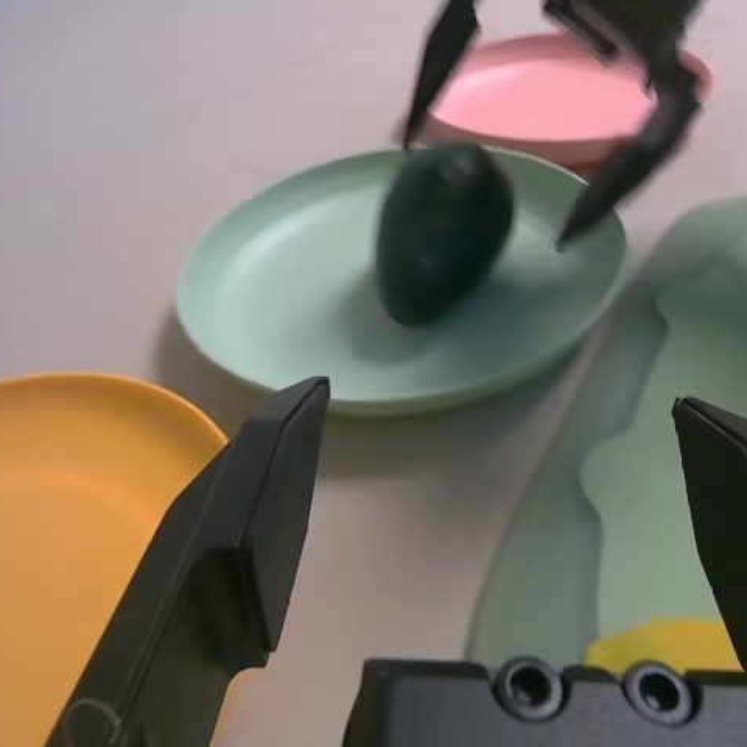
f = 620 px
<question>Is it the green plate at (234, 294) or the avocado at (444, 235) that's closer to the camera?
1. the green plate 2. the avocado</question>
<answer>2</answer>
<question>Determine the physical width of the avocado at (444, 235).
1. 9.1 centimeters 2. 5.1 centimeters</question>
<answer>2</answer>
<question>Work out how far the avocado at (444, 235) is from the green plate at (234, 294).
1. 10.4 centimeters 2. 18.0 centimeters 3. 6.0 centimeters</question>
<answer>1</answer>
